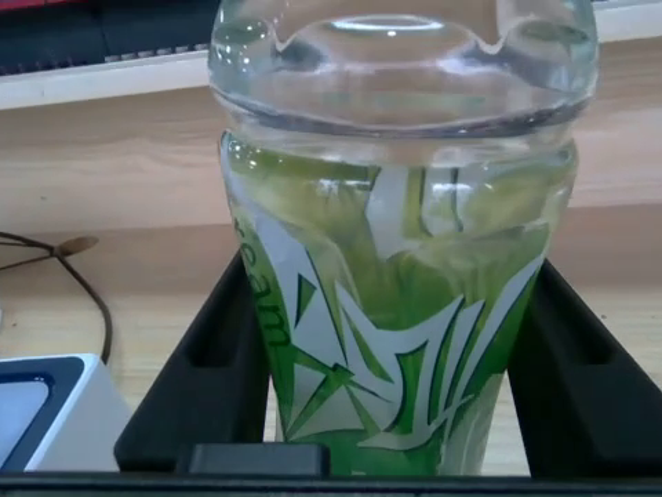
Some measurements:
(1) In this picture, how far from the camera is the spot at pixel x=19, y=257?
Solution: It's about 510 mm away.
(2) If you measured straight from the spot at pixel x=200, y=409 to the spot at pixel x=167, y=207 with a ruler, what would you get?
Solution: Looks like 475 mm.
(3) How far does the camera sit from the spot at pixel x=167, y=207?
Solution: Somewhere near 514 mm.
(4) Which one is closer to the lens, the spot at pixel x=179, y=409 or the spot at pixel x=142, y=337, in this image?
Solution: The spot at pixel x=179, y=409 is closer.
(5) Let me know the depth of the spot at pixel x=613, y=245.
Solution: I'd estimate 350 mm.
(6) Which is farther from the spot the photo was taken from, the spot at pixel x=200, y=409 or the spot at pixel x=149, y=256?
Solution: The spot at pixel x=149, y=256 is the farther one.
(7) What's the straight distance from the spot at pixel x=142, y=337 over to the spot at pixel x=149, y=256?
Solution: 138 mm
